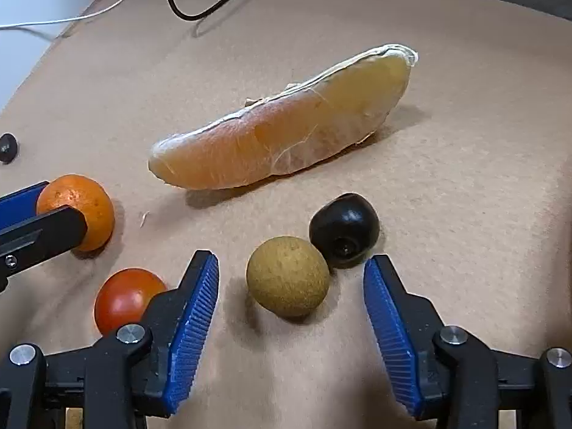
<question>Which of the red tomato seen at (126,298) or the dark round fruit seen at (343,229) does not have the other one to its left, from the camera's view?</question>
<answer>the red tomato</answer>
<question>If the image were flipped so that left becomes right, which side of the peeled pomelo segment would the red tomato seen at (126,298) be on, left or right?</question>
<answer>right</answer>
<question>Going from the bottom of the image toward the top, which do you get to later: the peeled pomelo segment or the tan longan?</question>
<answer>the peeled pomelo segment</answer>
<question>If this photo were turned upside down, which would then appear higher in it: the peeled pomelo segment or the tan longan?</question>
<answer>the tan longan</answer>
